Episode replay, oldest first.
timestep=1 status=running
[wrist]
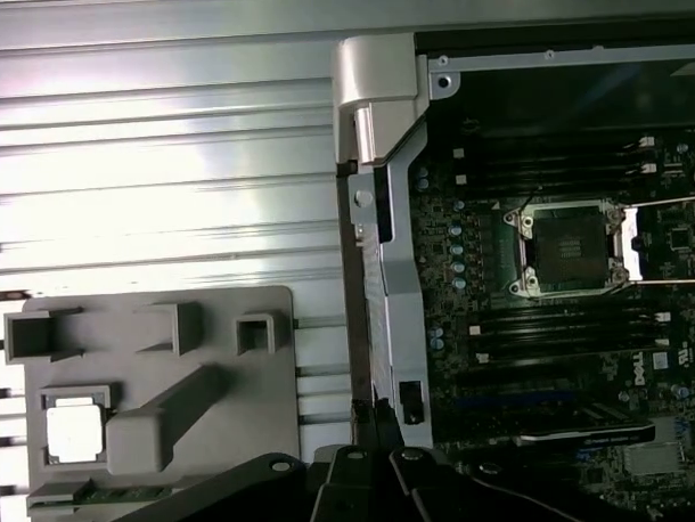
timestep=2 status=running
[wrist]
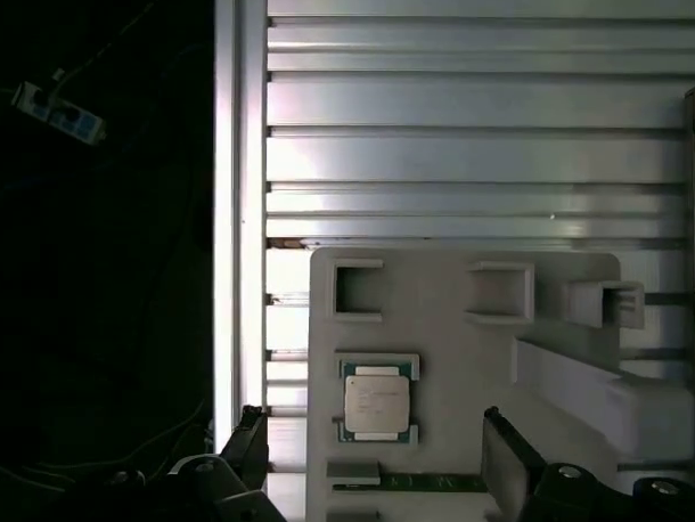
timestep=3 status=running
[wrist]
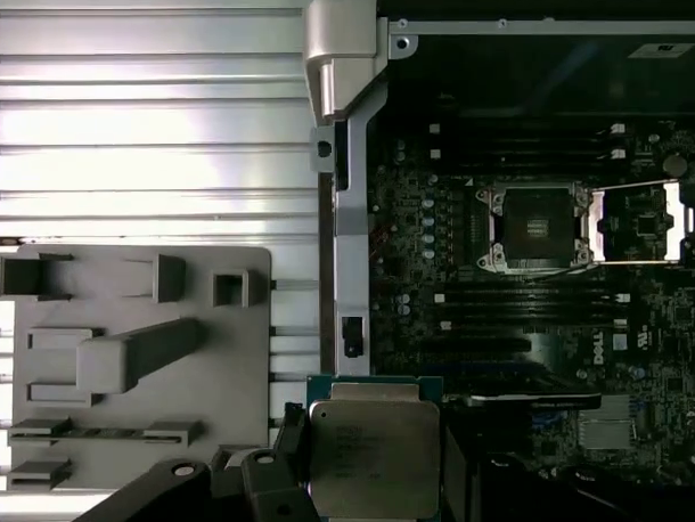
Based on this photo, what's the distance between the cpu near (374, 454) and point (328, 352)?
0.229 meters
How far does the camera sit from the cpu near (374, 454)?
0.144 meters
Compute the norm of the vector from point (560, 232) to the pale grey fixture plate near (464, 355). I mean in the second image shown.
0.113 meters
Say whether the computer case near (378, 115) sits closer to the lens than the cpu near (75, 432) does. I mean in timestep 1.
yes
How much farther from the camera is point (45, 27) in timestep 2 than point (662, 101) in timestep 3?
0.823 meters
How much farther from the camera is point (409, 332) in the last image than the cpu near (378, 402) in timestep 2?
0.072 meters
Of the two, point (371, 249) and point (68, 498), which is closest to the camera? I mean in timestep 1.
point (371, 249)
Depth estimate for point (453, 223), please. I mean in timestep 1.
0.355 meters
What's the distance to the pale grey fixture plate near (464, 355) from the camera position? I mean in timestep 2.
0.313 meters
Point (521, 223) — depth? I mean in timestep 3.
0.371 meters
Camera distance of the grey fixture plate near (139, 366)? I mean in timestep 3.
0.266 meters
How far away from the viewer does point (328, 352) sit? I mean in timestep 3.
0.371 meters
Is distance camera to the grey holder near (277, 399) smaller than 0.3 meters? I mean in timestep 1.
no
